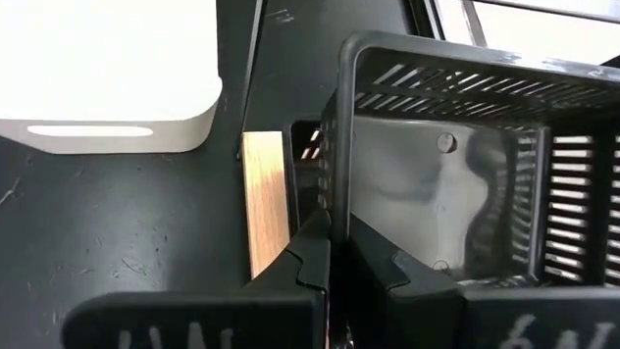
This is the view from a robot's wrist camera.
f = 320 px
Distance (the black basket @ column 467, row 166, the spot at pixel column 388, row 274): 13.6 cm
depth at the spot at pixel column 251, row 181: 21.0 cm
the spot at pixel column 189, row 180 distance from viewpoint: 24.5 cm
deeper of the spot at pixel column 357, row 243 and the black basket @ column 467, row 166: the black basket @ column 467, row 166
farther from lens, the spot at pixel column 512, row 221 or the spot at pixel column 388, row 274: the spot at pixel column 512, row 221
